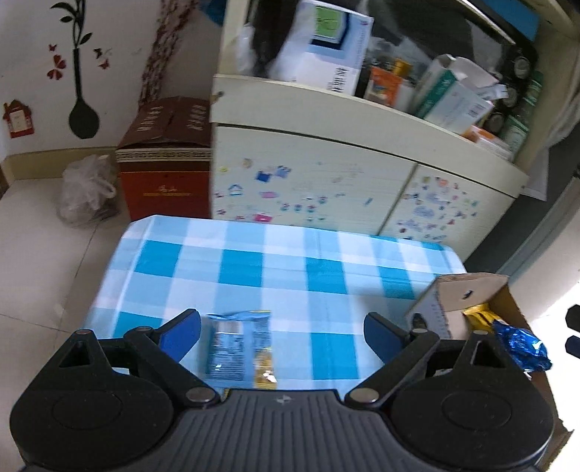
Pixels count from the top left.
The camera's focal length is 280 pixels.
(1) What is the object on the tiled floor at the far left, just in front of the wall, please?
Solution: It is a crumpled, translucent plastic bag.
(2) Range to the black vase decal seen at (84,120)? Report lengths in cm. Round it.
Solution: The camera sees the black vase decal seen at (84,120) at a depth of 66 cm.
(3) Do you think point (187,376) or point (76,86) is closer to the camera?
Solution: Checking point (187,376) against point (76,86), the one with less depth is point (187,376).
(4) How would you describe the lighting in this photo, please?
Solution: Bright and fairly even.
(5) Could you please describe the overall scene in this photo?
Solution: A dark gripper with blue-tipped fingers reaches over a table covered with a blue and white checked cloth, where a small blue packet lies. Behind the table is a pale cabinet or shelf unit with assorted packages on top, next to a wall with plant-like decorations. An open cardboard box holding a few items stands at the right.
